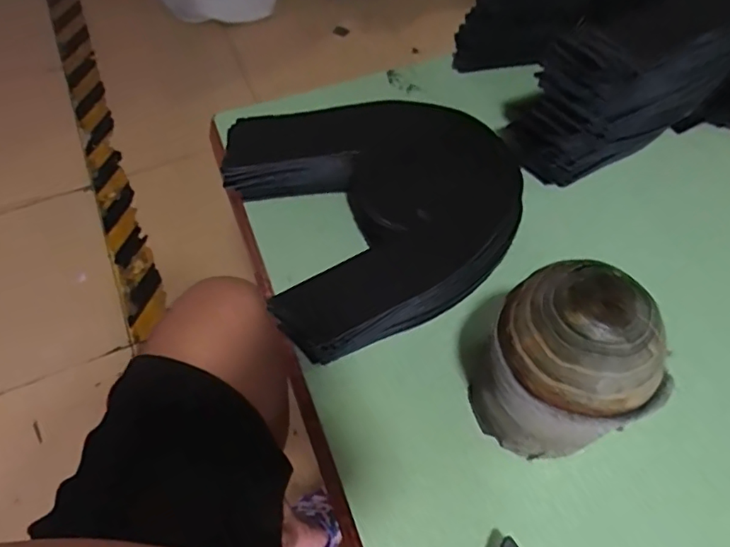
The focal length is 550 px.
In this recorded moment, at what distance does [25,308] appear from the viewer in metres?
1.337

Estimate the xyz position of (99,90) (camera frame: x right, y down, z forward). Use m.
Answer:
(-0.814, -0.562, 1.695)

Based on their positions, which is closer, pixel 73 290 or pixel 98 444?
pixel 98 444

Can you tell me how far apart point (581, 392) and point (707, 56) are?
13.34 inches

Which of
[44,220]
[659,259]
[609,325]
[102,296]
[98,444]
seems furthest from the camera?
[44,220]

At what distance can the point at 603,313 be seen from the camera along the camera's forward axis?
306 millimetres

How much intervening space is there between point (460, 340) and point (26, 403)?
1.095 metres

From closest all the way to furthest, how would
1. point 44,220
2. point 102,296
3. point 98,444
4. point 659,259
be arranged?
point 98,444, point 659,259, point 102,296, point 44,220

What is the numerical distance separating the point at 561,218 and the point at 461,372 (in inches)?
7.56

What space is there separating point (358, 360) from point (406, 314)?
0.195ft

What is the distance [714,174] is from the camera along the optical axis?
56.0 cm

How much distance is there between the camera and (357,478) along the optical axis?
42.1cm

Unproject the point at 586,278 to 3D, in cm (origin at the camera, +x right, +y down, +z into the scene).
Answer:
(12.9, 0.3, 32.2)

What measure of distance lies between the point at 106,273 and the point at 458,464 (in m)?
1.154

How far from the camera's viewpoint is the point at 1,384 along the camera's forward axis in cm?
120.2

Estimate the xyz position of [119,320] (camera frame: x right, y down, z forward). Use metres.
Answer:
(-0.553, 0.106, 1.245)

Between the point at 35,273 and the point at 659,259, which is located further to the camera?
the point at 35,273

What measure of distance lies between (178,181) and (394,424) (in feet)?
4.039

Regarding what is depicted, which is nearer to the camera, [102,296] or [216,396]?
[216,396]

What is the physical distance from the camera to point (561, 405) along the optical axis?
32.4 centimetres

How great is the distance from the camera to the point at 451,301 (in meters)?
0.483

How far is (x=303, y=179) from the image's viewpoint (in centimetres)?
52.2

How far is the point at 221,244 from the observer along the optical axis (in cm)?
144.3
